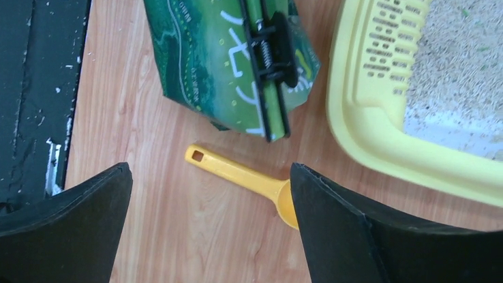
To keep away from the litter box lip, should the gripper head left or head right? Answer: left
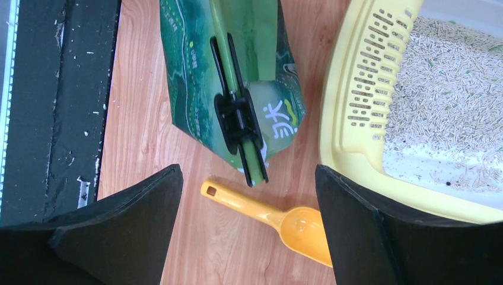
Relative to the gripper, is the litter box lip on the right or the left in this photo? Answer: right
